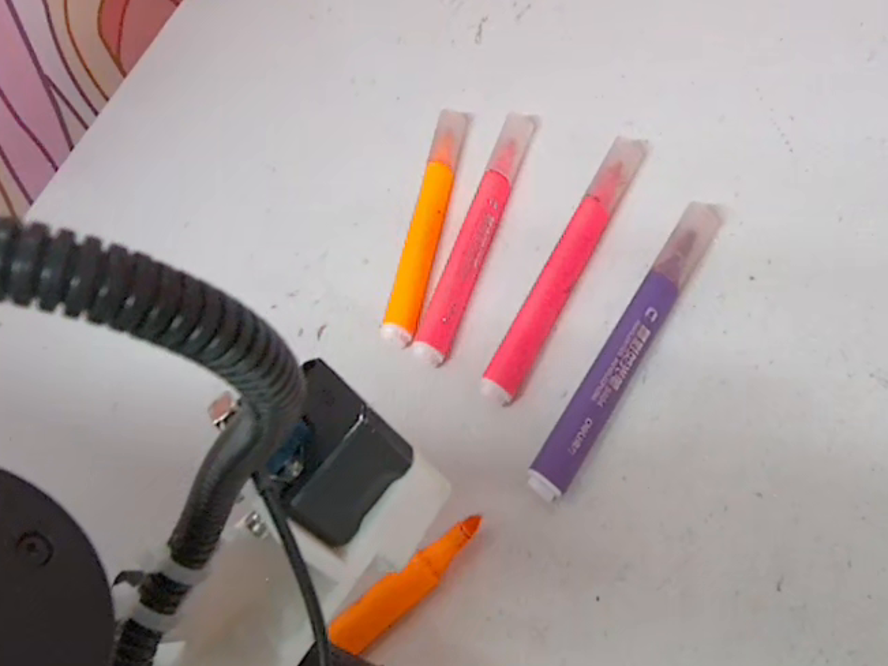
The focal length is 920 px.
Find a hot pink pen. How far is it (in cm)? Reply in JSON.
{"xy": [576, 246], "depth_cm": 42.0}
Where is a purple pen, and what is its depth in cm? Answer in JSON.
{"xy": [585, 416], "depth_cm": 36.9}
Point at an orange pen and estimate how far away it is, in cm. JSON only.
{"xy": [449, 120], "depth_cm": 50.4}
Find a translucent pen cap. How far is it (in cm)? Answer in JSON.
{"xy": [703, 217], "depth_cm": 41.1}
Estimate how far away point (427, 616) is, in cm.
35.3
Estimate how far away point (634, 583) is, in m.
0.331
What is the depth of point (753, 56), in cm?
46.1
